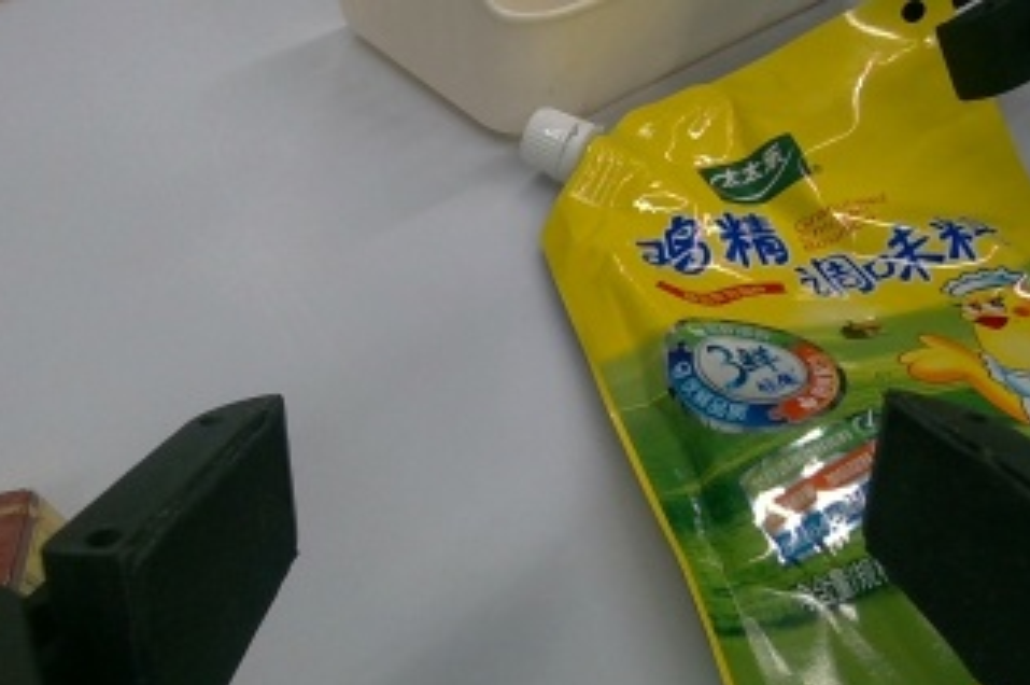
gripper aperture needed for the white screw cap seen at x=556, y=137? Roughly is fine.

~2 cm

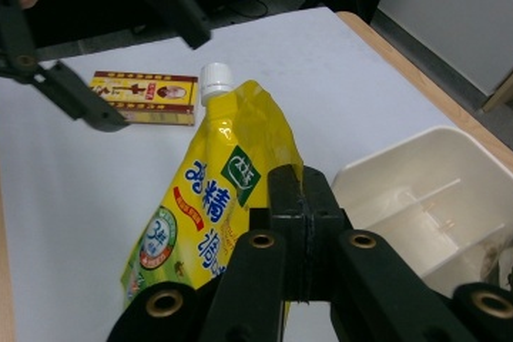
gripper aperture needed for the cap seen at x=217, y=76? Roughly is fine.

~2 cm

